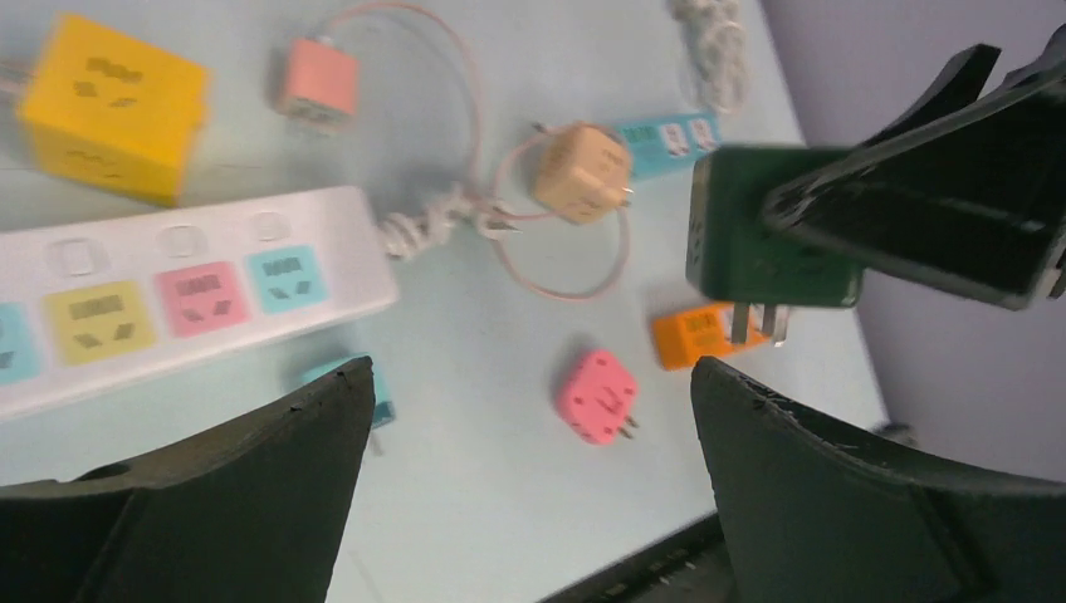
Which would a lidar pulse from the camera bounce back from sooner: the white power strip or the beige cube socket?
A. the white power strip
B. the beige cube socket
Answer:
A
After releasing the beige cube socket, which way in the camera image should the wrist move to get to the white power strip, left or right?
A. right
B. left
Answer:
B
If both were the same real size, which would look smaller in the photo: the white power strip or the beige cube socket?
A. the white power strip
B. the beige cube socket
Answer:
B
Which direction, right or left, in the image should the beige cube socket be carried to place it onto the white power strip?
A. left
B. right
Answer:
A
